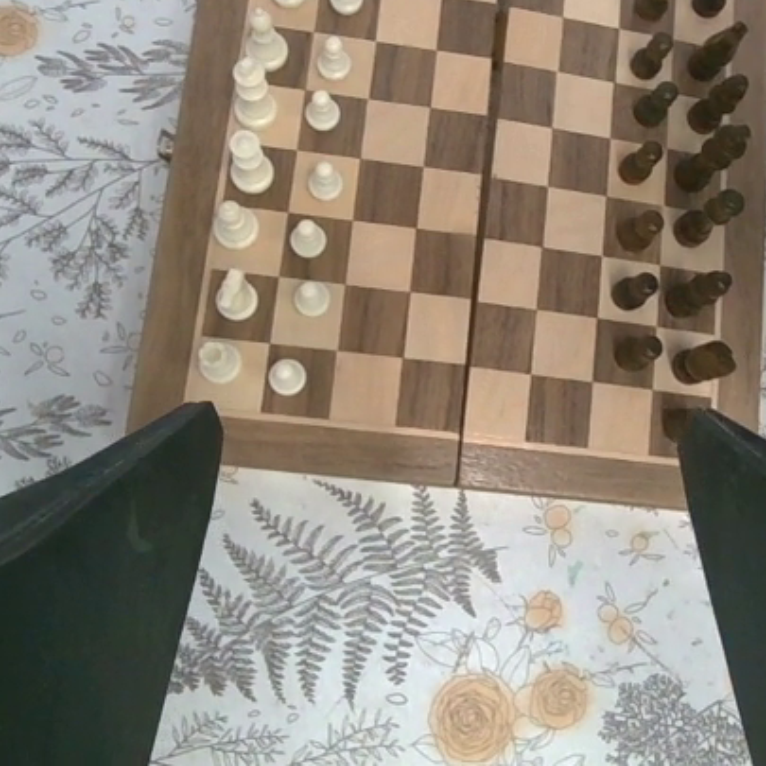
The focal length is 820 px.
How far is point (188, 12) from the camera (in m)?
0.41
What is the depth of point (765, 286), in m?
0.43
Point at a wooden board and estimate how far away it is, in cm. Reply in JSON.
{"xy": [564, 439], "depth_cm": 37.3}
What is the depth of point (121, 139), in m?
0.39
